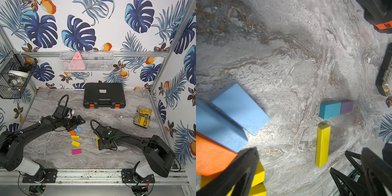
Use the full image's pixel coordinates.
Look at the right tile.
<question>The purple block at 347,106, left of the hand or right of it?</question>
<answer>Right.</answer>
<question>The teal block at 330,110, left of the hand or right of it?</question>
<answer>Right.</answer>
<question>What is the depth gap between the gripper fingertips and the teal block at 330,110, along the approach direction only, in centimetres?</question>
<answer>Around 13.2 cm.</answer>
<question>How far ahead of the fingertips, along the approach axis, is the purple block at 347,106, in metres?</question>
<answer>Around 0.175 m.</answer>
